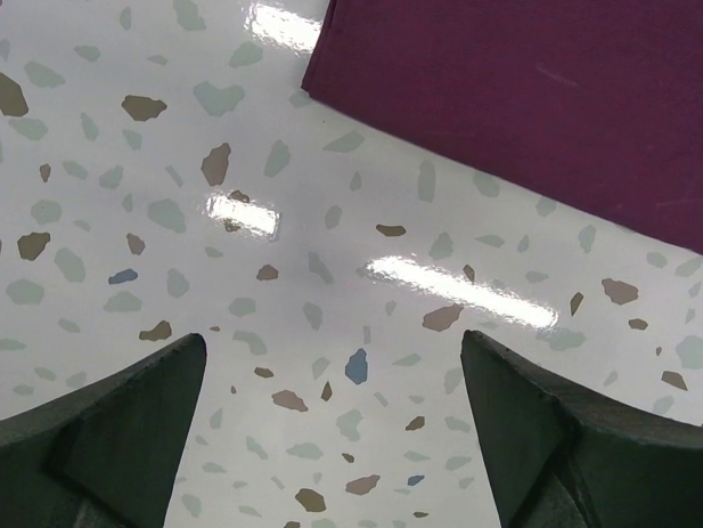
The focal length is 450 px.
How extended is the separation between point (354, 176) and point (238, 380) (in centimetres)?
12.8

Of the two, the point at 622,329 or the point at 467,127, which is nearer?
the point at 467,127

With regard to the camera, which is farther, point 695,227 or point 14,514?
point 695,227

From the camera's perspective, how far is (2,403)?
0.254 meters

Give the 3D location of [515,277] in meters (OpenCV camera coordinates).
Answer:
(0.081, 0.007, 0.217)

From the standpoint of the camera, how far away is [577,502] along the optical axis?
7.4 centimetres

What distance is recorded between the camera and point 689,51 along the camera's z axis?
181 millimetres

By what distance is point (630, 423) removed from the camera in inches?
2.85

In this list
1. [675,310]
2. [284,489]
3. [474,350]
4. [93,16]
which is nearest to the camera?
[474,350]

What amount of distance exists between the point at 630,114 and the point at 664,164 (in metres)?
0.029

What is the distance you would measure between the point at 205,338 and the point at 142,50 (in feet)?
0.455

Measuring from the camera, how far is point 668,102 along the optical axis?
0.187 m

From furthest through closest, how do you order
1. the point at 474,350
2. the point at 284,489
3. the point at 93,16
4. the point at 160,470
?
1. the point at 284,489
2. the point at 93,16
3. the point at 474,350
4. the point at 160,470

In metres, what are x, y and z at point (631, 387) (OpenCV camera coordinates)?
(0.151, 0.066, 0.234)

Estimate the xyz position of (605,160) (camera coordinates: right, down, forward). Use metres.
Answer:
(0.114, -0.047, 0.197)

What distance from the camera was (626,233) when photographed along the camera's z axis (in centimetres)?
20.8

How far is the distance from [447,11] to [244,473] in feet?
0.870

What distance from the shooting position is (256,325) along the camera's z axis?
0.232 meters

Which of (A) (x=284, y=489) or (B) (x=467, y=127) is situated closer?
(B) (x=467, y=127)

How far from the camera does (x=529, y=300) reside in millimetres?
221

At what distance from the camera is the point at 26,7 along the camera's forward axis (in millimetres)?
187

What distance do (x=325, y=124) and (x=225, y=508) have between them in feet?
0.776

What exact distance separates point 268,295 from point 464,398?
119mm
